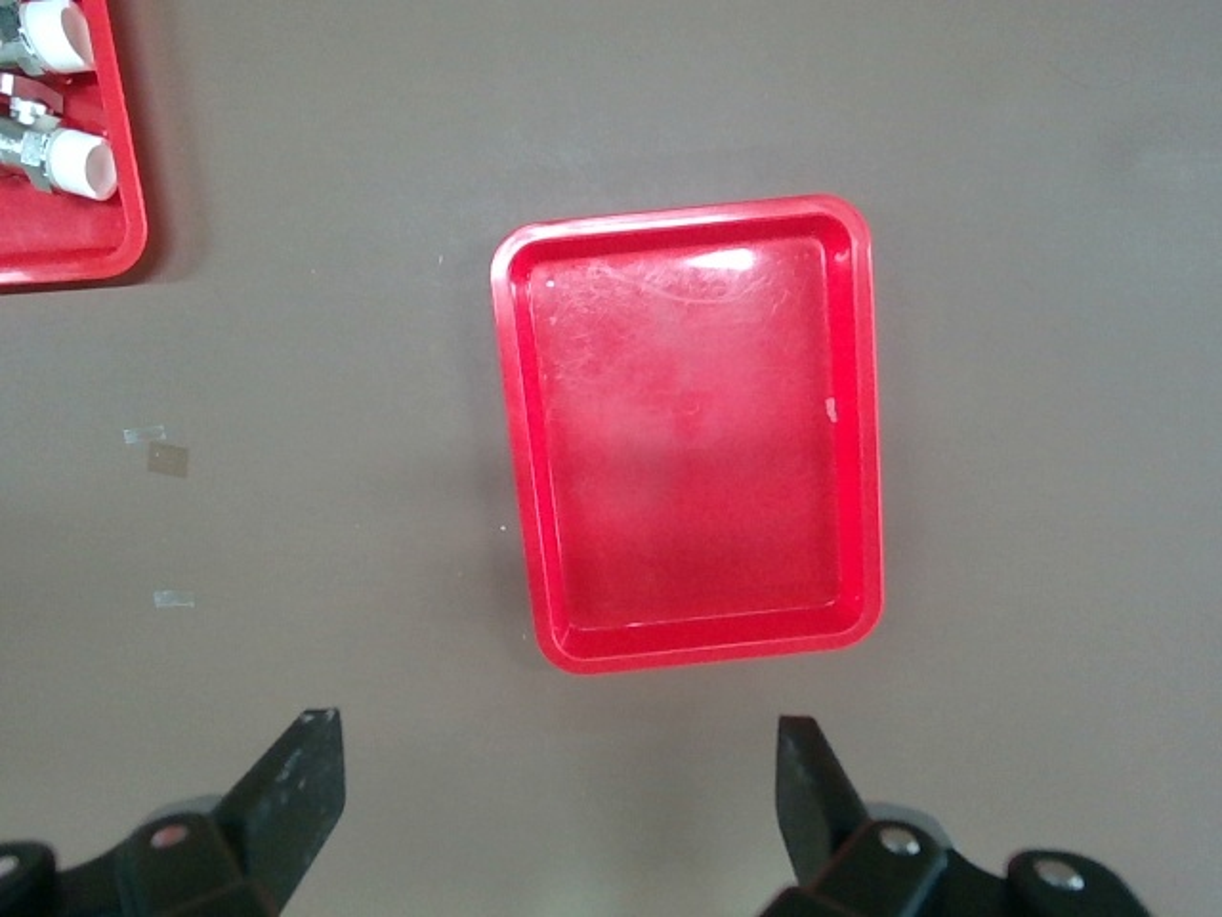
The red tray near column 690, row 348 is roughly 26.4cm across.
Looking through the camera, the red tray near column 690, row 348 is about 55.1cm away.
